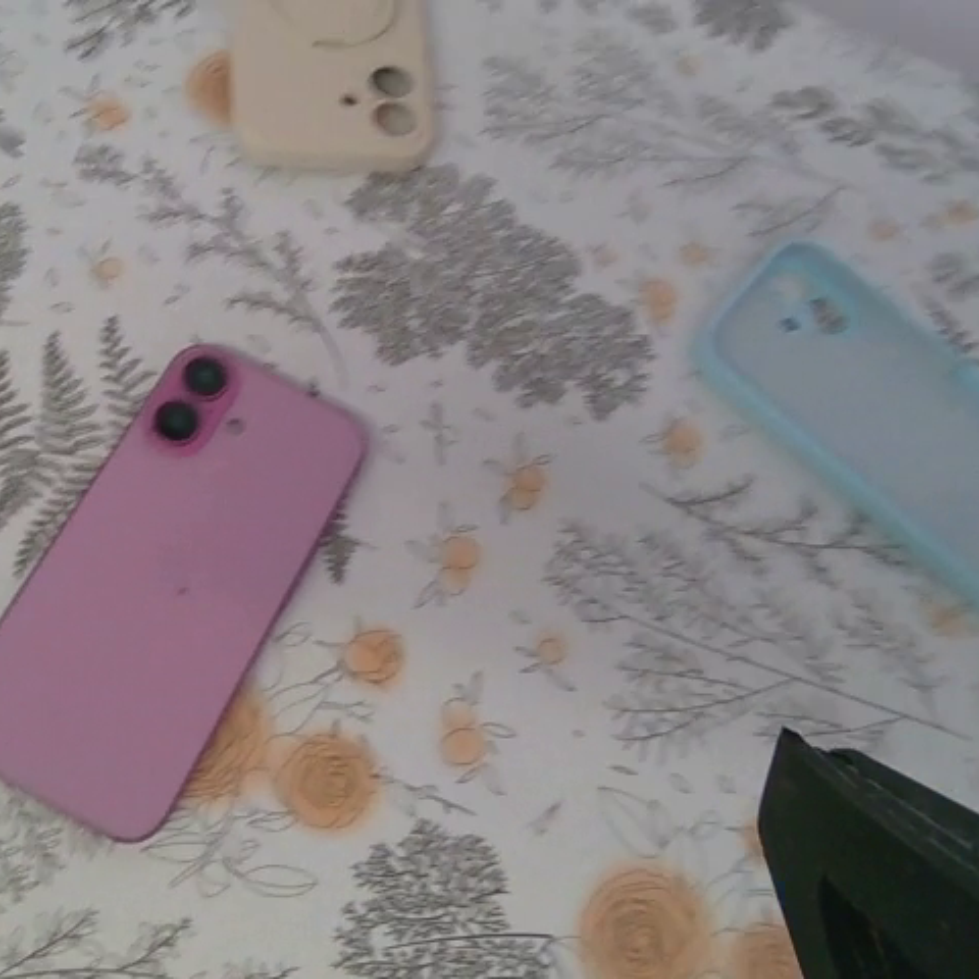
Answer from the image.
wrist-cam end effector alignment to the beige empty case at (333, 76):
left 0.02 m, up 0.07 m
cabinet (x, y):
not found
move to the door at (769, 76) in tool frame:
can't see any door
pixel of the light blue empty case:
(896, 419)
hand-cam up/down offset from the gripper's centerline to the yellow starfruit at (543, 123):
no yellow starfruit in this image
